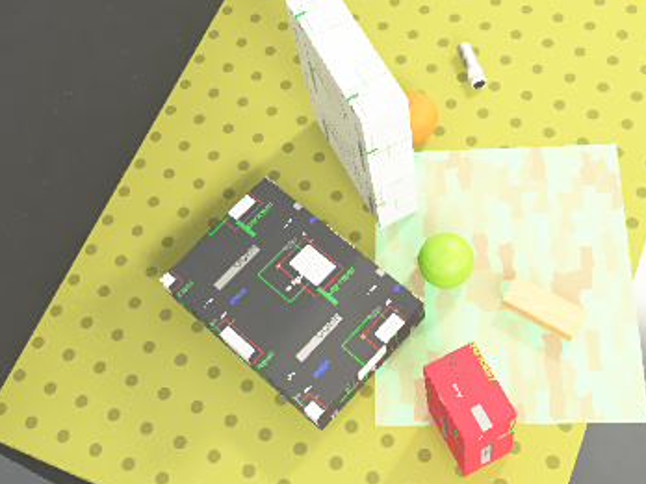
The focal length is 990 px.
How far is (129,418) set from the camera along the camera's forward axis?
1.267 m

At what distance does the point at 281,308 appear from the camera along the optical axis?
4.078 ft

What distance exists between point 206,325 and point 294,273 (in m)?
0.131

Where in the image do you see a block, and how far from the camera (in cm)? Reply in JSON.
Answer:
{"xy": [542, 308], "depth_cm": 122.9}

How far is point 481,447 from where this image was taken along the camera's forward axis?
1.087 meters

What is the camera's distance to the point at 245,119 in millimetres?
1436

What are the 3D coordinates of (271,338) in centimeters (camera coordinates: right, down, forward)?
(-6.3, 11.9, 122.8)

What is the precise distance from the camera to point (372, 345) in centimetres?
120.7

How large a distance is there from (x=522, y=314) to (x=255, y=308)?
33.7 centimetres

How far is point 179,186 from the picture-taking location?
4.603 feet

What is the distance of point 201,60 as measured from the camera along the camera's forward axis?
1.492 metres

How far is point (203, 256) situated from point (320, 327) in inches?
7.29

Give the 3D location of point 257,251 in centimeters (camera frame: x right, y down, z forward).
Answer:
(-8.5, 1.2, 128.1)

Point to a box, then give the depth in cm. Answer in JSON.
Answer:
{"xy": [355, 102], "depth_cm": 110.0}

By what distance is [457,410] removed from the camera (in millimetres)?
1036
